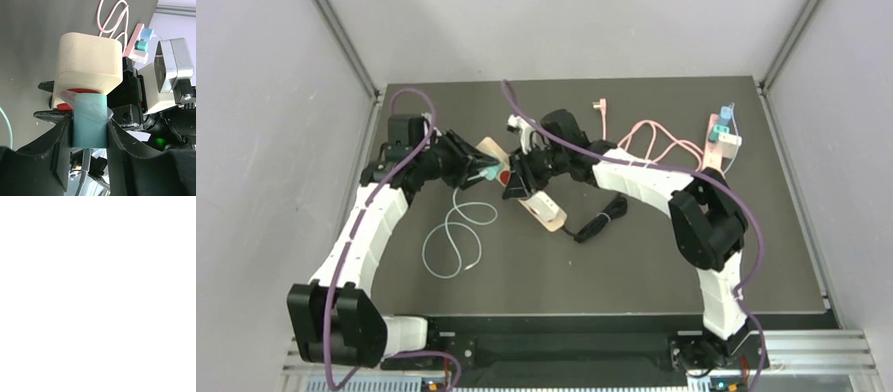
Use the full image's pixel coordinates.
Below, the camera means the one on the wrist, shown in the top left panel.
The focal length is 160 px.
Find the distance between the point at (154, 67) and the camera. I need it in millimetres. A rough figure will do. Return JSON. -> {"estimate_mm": 180}
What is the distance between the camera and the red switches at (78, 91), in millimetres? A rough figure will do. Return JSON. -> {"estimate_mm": 131}
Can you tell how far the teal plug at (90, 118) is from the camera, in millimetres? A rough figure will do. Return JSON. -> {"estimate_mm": 124}
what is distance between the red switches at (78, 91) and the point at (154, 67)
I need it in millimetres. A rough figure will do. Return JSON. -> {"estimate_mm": 97}
